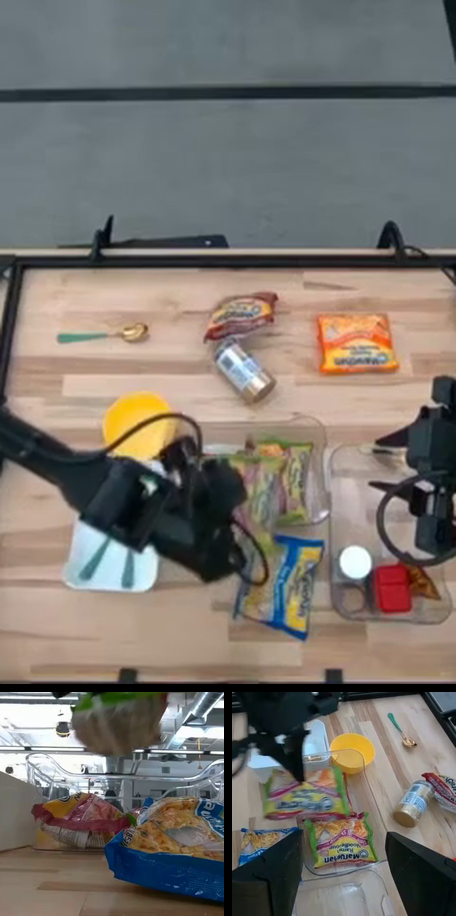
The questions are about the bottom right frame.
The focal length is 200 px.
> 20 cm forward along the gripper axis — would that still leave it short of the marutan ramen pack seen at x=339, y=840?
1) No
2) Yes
2) Yes
